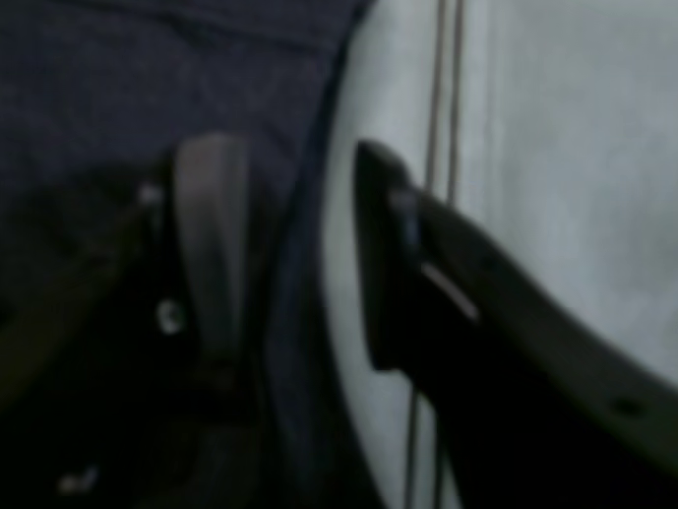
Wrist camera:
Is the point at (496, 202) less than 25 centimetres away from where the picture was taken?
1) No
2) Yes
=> 2)
